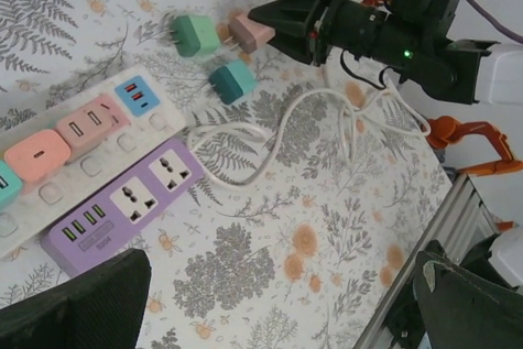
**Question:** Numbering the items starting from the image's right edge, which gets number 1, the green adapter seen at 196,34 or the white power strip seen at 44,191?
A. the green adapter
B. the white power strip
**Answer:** A

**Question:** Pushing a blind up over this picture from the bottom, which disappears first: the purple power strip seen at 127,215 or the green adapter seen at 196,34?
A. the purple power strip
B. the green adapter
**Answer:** A

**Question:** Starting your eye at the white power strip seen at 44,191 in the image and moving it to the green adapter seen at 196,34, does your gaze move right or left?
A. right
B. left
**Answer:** A

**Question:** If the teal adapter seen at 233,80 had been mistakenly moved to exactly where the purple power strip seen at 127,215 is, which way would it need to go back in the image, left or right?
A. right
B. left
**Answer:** A

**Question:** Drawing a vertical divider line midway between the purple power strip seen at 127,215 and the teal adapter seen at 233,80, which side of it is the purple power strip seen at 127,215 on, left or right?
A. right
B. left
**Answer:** B

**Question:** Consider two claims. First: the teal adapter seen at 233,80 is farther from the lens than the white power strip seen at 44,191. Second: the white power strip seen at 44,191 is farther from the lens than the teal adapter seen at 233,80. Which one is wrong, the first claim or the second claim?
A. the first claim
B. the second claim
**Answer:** B

